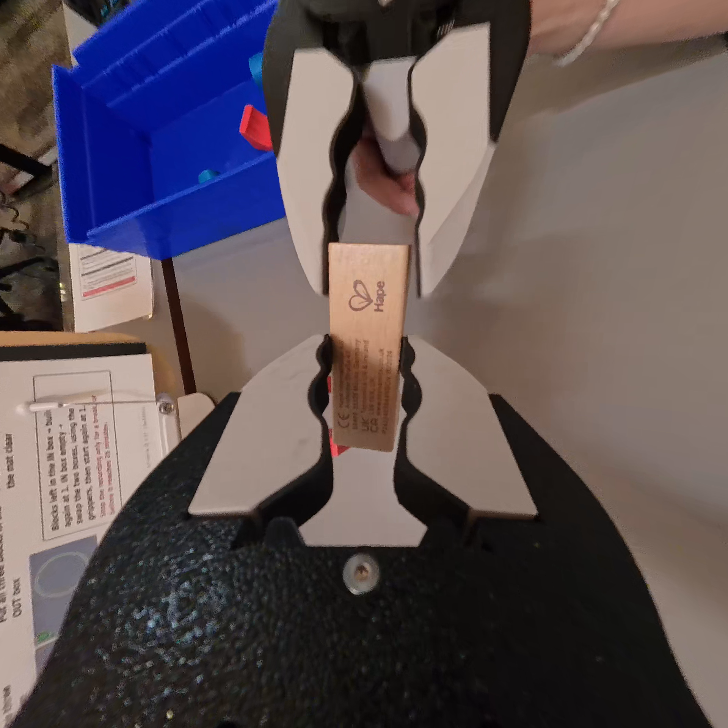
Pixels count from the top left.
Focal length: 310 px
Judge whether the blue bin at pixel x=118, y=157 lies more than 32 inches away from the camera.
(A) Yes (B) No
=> B
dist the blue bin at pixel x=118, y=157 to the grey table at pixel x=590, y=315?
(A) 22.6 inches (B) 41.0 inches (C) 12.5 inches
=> A
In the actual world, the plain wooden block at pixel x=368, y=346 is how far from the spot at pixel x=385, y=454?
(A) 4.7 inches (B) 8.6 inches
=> B
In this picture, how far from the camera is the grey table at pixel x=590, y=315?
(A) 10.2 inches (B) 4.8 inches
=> A
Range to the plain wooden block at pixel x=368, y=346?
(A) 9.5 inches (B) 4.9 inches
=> B
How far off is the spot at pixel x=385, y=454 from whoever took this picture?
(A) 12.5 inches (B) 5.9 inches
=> A
